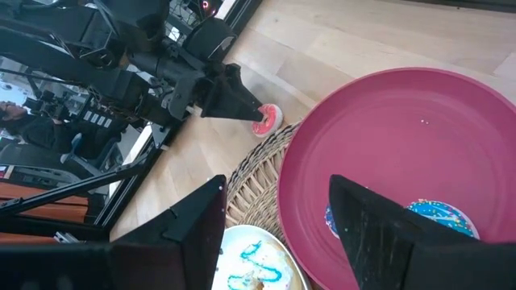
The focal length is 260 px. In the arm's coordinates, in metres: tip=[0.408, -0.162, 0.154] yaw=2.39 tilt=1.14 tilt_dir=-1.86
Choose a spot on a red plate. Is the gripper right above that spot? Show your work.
Red plate: at (387, 137)
Going straight down, the gripper lands at: (409, 247)
Gap right in the image ≈ 0.011 m (as if seen from straight overhead; perspective puts the point's pixel left of the landing spot)
Gap up in the image ≈ 0.094 m
Image right, in the arm's axes = (cos(yaw), sin(yaw)) = (cos(2.39), sin(2.39)) = (-0.731, 0.683)
Image up, in the arm's axes = (-sin(yaw), cos(yaw)) = (-0.683, -0.731)
Move = gap right * image right + gap up * image up = 0.011 * (-0.731, 0.683) + 0.094 * (-0.683, -0.731) = (-0.072, -0.061) m
New position = tip + move = (0.408, -0.162) + (-0.072, -0.061) = (0.336, -0.223) m
Length of the move = sqrt((-0.072)^2 + (-0.061)^2) = 0.094 m
Lined up (within 0.02 m)? 0.094 >= 0.02, so no
